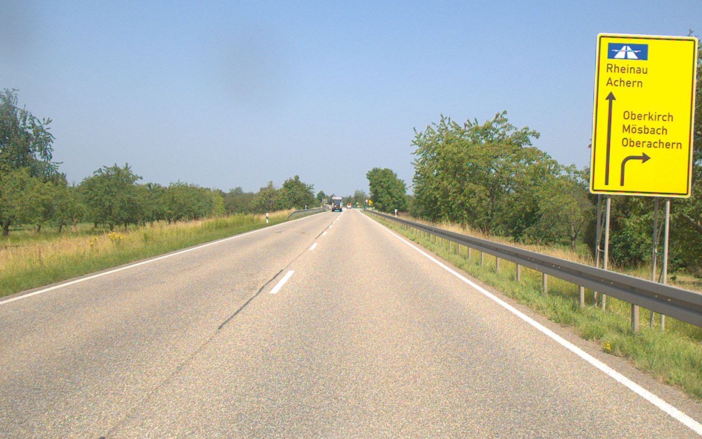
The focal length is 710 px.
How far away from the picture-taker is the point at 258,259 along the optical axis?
20050 millimetres

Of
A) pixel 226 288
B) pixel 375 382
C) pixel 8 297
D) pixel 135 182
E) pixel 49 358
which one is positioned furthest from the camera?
pixel 135 182

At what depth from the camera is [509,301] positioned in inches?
465

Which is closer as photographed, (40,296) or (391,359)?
(391,359)

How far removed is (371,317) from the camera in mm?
9895

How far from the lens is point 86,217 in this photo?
61.0 metres

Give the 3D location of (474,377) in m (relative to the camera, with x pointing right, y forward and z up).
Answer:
(1.13, 6.50, -1.38)

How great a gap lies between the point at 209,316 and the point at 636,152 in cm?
754

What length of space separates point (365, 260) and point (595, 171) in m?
8.99

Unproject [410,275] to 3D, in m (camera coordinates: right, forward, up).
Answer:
(1.35, 16.11, -1.21)

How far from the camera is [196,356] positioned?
7.27 meters

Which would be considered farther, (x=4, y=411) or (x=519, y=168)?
(x=519, y=168)

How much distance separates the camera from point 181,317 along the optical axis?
971cm

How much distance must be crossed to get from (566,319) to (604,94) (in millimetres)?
4317

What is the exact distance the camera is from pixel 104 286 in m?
13.3

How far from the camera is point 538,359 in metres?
7.33

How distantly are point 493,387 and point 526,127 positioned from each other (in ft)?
122

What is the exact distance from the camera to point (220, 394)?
5886 millimetres

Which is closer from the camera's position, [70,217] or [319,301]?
[319,301]

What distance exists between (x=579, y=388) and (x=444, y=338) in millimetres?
2451

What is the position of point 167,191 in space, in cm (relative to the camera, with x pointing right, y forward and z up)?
(-2079, 8041, 306)

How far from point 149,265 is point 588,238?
149 feet

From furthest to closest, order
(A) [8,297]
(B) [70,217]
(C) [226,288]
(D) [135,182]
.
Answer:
(D) [135,182], (B) [70,217], (C) [226,288], (A) [8,297]
